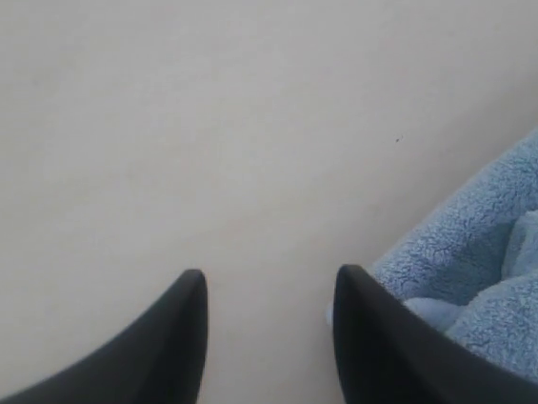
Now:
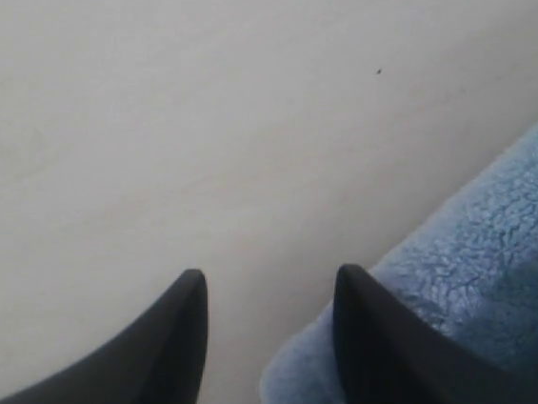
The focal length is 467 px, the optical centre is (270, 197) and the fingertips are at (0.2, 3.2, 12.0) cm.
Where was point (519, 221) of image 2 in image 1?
[474, 214]
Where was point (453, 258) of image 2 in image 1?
[438, 233]
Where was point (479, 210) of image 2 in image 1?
[452, 208]
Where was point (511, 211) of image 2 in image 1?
[470, 208]
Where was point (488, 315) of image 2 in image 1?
[458, 269]
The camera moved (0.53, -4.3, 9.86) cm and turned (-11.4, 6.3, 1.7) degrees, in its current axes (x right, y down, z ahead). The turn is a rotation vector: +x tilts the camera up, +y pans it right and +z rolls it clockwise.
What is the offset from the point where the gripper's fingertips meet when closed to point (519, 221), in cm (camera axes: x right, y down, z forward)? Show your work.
Match in image 1: (474, 214)
Lens distortion: small
With the camera's turn undone = (474, 214) rotated by (11.4, -6.3, -1.7) degrees = (417, 116)
Disparity in y = 116 - 221 = -105 px
Pixels from centre = 116 - 197 = -81 px
Depth = (focal length * move down - pixels from centre * move ahead) / disparity = (467 * (-4.3) - (-81) * 9.86) / (-105) = (-2008.1 - (-798.66)) / (-105) = -1209.44 / (-105) = 11.5 cm
Right of the camera = (x - centre x) * depth / focal length = (519 - 270) * 11.5 / 467 = 6.1 cm
Down from the camera = (y - centre y) * depth / focal length = (221 - 197) * 11.5 / 467 = 0.6 cm
Offset = (right, down, depth) - fingertips = (6.1, 0.6, 11.5) - (0.2, 3.2, 12.0) = (5.9, -2.6, -0.5) cm
Would the fingertips close on that exact spot? no
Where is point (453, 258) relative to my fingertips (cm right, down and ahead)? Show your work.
Match in image 1: (438, 233)
Lens distortion: small
With the camera's turn undone = (438, 233) rotated by (11.4, -6.3, -1.7) degrees = (382, 136)
Disparity in y = 136 - 258 = -122 px
Pixels from centre = 136 - 197 = -61 px
Depth = (focal length * move down - pixels from centre * move ahead) / disparity = (467 * (-4.3) - (-61) * 9.86) / (-122) = (-2008.1 - (-601.46)) / (-122) = -1406.64 / (-122) = 11.5 cm
Right of the camera = (x - centre x) * depth / focal length = (453 - 270) * 11.5 / 467 = 4.5 cm
Down from the camera = (y - centre y) * depth / focal length = (258 - 197) * 11.5 / 467 = 1.5 cm
Offset = (right, down, depth) - fingertips = (4.5, 1.5, 11.5) - (0.2, 3.2, 12.0) = (4.3, -1.7, -0.5) cm
Would the fingertips close on that exact spot? maybe
